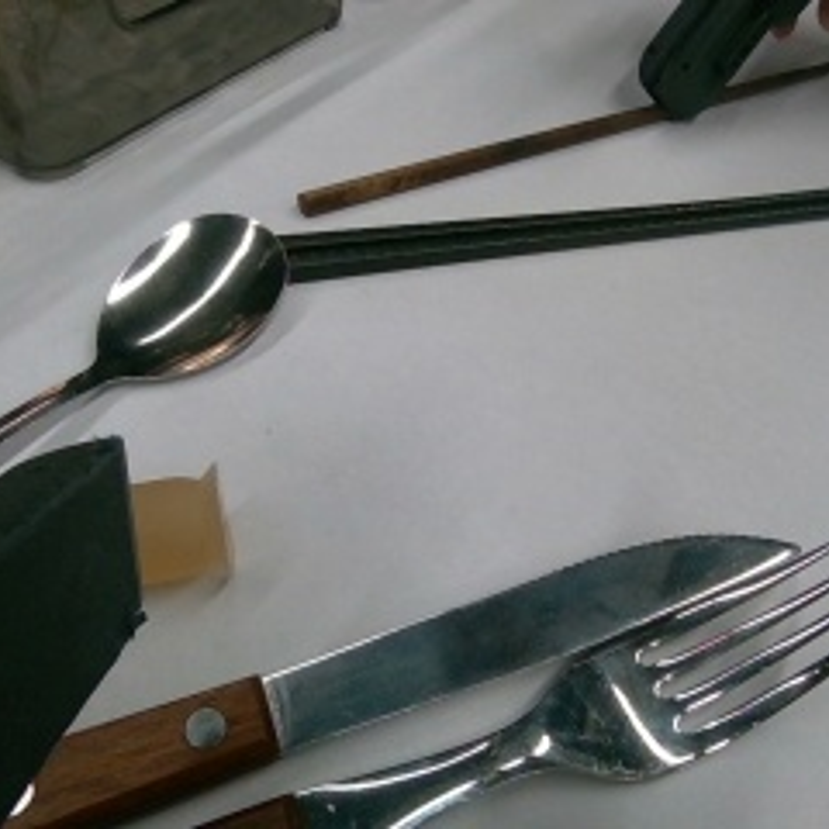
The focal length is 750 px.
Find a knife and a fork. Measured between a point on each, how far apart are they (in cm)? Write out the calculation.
Knife: pixel (146, 758), depth ≈ 11.2 cm
Fork: pixel (609, 730), depth ≈ 12.5 cm
Difference in the image plane ≈ 7.2 cm
Depth difference = 12.5 - 11.2 = 1.3 cm
Total distance = √(difference in the image plane² + depth difference²) = √(7.2² + 1.3²) = 7.3 cm
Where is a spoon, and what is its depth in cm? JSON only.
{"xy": [198, 288], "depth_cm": 17.3}
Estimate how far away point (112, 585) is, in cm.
7.8
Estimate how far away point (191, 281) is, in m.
0.174
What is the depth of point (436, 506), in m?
0.155
